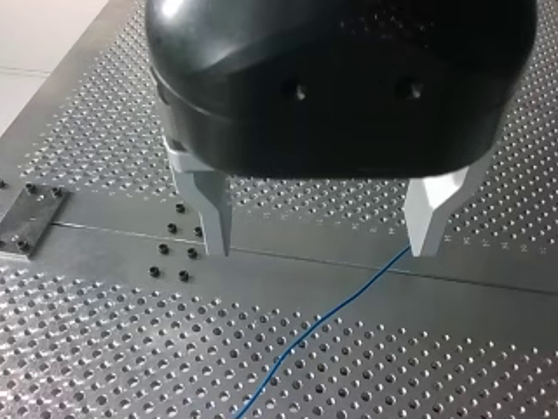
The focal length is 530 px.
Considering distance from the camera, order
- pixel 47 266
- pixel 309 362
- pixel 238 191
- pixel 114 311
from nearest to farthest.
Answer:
1. pixel 309 362
2. pixel 114 311
3. pixel 47 266
4. pixel 238 191

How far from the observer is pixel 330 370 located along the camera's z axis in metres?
0.464

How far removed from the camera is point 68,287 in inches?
20.44

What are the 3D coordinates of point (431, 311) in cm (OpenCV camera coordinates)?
(14.8, 9.9, 51.1)

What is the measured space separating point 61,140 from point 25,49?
1448mm

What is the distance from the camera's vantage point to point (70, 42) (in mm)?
1844

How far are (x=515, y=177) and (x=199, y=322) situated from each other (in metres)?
0.416

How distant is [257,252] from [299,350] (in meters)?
0.121

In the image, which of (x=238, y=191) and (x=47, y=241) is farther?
(x=238, y=191)

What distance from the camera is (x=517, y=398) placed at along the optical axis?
0.453 meters

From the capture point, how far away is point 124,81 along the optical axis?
763 mm

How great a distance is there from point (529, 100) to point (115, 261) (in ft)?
1.961

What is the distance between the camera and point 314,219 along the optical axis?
59.0 cm

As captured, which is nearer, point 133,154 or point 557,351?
point 557,351

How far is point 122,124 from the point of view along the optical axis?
696mm

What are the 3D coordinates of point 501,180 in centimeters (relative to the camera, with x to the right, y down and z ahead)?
(26.7, -3.4, 63.9)

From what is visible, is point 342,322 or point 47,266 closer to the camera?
point 342,322

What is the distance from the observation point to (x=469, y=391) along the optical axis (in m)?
0.455

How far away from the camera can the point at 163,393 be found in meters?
0.447

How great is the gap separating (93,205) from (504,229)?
1.505 feet

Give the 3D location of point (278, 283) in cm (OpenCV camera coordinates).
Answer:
(-0.1, 7.4, 52.8)

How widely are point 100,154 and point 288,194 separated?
24.0 centimetres

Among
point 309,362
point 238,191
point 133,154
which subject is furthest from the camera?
point 133,154
